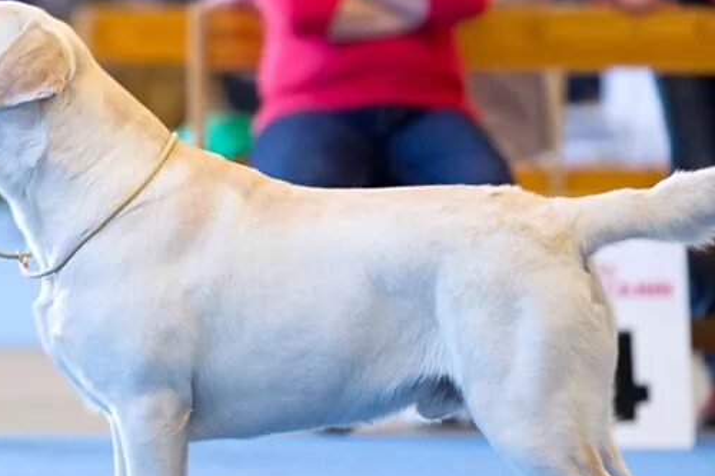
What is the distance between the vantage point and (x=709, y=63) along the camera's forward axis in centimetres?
1208

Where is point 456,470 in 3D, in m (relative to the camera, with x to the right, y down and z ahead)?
(0.24, 0.57, 10.29)

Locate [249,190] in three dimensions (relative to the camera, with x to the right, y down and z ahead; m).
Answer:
(-0.18, -0.08, 6.98)

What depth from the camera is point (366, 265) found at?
670 centimetres

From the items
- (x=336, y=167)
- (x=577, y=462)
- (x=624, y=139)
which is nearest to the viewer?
(x=577, y=462)

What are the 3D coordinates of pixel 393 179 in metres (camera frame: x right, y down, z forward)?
(0.10, -0.16, 11.66)

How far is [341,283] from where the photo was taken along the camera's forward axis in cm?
671

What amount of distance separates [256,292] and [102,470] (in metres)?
3.59

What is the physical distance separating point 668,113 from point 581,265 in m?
5.69

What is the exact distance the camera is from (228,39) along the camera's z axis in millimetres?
12598

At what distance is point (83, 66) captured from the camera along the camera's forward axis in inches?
276

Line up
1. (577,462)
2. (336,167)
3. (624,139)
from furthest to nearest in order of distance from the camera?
(624,139)
(336,167)
(577,462)

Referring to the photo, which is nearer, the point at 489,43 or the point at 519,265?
the point at 519,265

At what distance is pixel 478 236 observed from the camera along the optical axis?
6.64 metres

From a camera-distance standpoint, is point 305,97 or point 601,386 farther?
point 305,97

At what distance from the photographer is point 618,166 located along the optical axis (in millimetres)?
18280

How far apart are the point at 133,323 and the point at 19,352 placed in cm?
885

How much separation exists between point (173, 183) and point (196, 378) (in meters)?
0.36

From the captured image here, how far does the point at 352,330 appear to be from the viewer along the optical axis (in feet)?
22.0

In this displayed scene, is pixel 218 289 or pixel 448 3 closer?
pixel 218 289

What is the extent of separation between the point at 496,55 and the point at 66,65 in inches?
226

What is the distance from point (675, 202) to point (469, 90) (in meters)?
7.50

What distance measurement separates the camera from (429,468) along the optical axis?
10.4m
